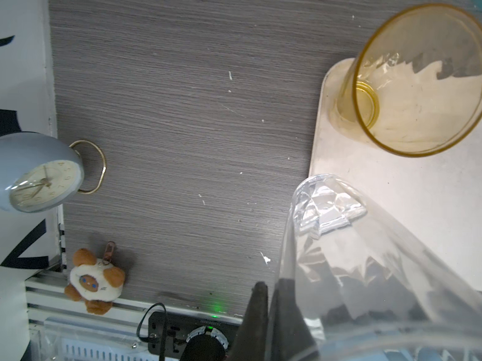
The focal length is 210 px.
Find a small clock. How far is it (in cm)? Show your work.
Position in the image: (25, 173)
Edges: (36, 132), (36, 211)
Apparent size = 211 - 132 = 79 px
Physical size ≈ 8.7 cm
Depth = focal length × physical size / apparent size = 210 × 8.7 / 79 = 23.1 cm
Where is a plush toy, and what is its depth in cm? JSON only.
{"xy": [96, 282], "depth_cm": 29.4}
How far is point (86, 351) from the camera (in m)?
0.35
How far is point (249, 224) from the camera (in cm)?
30.0
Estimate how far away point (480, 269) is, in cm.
28.7
